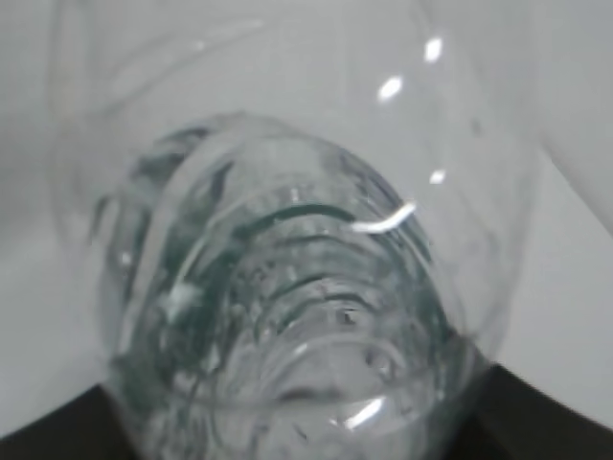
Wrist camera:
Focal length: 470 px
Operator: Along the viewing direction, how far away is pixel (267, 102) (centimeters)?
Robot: Somewhere near 30.8cm.
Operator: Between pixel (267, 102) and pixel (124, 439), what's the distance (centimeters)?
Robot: Straight line: 26.6cm.
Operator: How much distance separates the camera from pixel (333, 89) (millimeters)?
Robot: 336mm or so.
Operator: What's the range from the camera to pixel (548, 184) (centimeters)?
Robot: Close to 43.6cm.
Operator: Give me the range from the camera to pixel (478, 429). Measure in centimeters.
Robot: Maybe 6.6cm.
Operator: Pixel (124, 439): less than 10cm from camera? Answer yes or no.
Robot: yes
